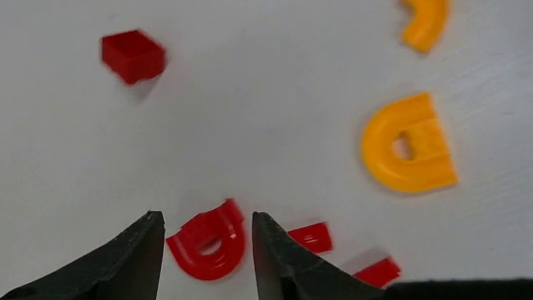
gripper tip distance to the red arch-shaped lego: 9 centimetres
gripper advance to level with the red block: 14 centimetres
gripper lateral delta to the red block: Left: 5 centimetres
